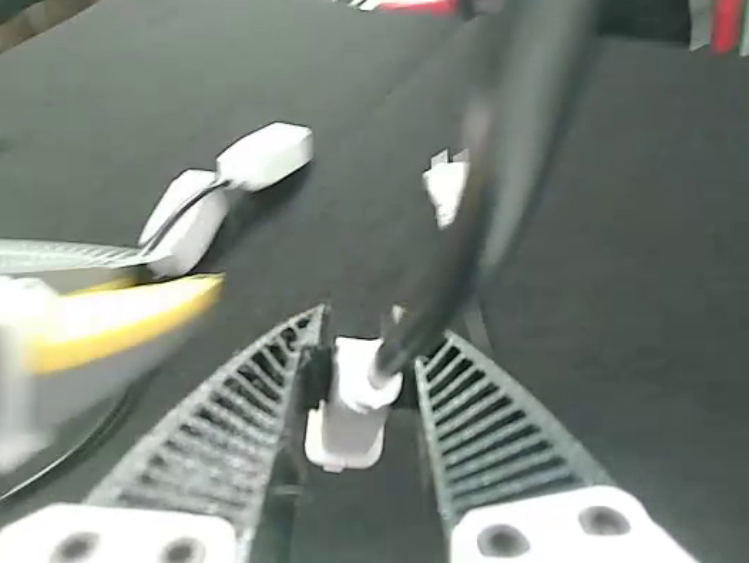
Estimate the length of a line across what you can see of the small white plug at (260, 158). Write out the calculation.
True span ≈ 5.9 cm
Opposite edges: (222, 178), (310, 134)
Span in the image = √((310 − 222)² + (178 − 134)²) = 98 px
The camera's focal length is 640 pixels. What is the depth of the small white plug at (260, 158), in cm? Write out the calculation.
Distance = focal length × true span / span in the image = 640 × 5.9 / 98 = 38.5 cm
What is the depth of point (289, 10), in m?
0.549
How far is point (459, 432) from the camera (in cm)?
9.3
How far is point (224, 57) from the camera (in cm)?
50.8
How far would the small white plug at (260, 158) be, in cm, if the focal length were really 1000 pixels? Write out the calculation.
Distance = focal length × true span / span in the image = 1000 × 5.9 / 98 = 60.2 cm
